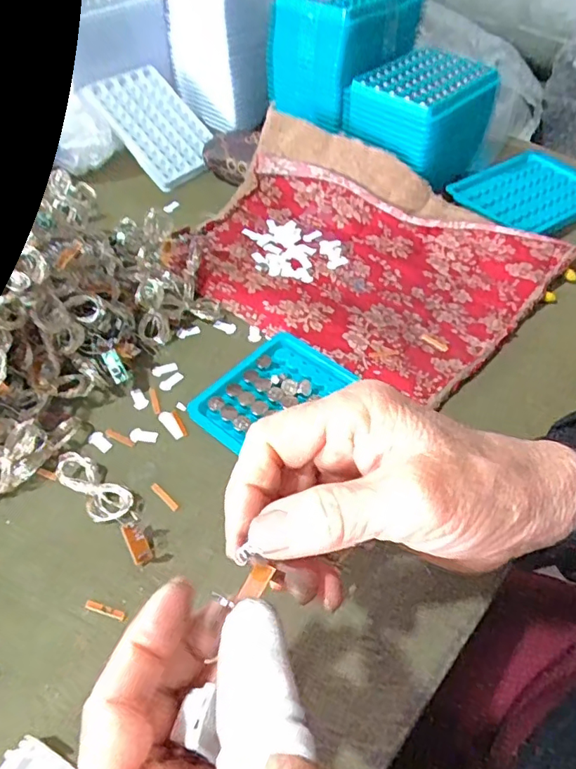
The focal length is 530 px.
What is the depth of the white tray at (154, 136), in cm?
53.2
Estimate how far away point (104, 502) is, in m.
0.293
